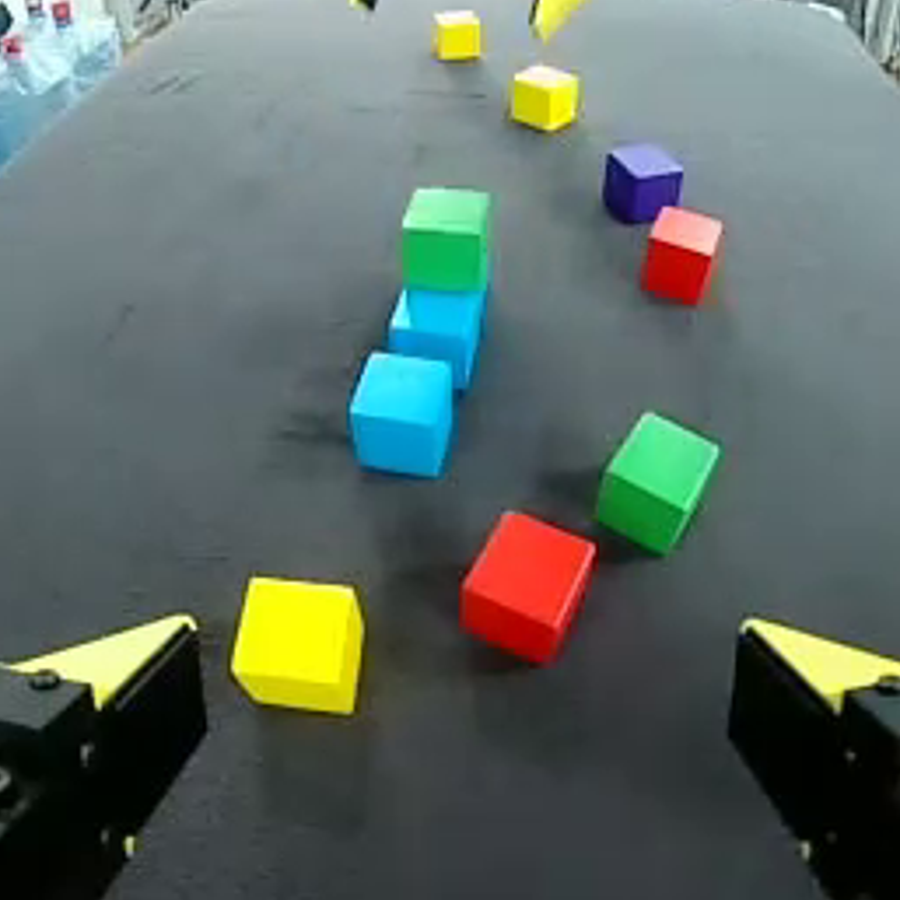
**Question:** Is the red cube located at (527, 576)'s width under 2 cm? Return JSON.
**Answer:** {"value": false}

**Question:** Is the green cube located at (660, 471) small enough across to fit a 1 cm opening? Return JSON.
**Answer:** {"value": false}

**Question:** What's the spatial distance between the red cube located at (527, 576) and the green cube located at (660, 471) in centimetres? Return JSON.
**Answer:** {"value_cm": 5.8}

**Question:** How far should the jaws open to grab the blue cube located at (404, 397) in centimetres? Return JSON.
**Answer:** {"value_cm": 3.3}

**Question:** camera to the green cube located at (660, 471) distance pls
I need it in centimetres. Return JSON.
**Answer:** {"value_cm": 23.1}

